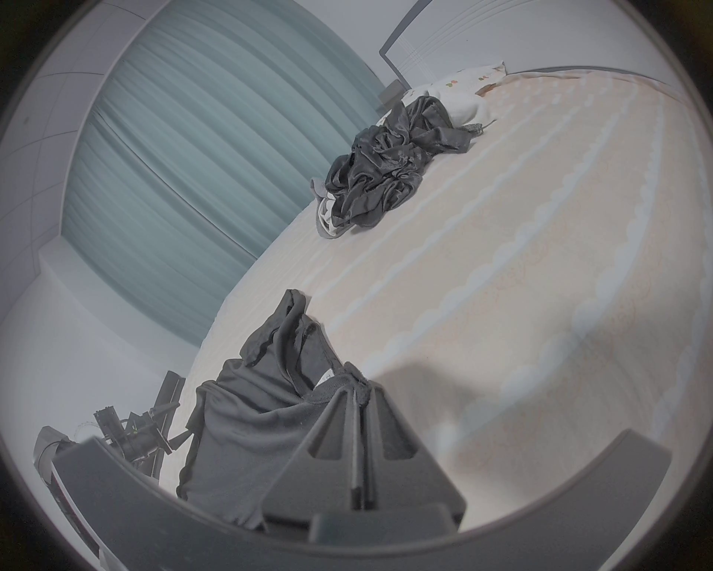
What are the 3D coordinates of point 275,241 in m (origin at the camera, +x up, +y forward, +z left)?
(0.284, 1.148, 0.509)

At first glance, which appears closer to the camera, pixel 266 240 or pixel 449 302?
pixel 449 302

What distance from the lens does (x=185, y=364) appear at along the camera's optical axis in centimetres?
178.1

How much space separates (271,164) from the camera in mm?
1207

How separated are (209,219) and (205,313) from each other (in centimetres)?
109.7

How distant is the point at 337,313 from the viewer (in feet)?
0.773

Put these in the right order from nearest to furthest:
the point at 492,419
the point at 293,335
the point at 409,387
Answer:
1. the point at 492,419
2. the point at 409,387
3. the point at 293,335

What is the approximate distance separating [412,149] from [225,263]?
179.7 centimetres

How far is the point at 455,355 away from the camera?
11.6cm

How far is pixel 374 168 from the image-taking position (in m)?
0.310

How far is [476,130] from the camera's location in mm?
259

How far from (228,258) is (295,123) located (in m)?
1.248

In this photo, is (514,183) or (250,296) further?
(250,296)

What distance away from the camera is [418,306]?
162mm

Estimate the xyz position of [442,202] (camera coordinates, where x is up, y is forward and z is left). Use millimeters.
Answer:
(109, 226, -112)

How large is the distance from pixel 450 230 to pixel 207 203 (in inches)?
69.67

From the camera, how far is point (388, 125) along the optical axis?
323 millimetres

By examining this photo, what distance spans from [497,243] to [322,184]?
0.364m

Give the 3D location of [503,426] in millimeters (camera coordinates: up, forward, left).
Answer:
(-75, 72, -79)

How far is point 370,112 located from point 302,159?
0.624 meters

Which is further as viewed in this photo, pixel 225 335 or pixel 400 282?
pixel 225 335

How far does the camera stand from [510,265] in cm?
12.1

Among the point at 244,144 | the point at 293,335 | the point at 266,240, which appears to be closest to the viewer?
the point at 293,335
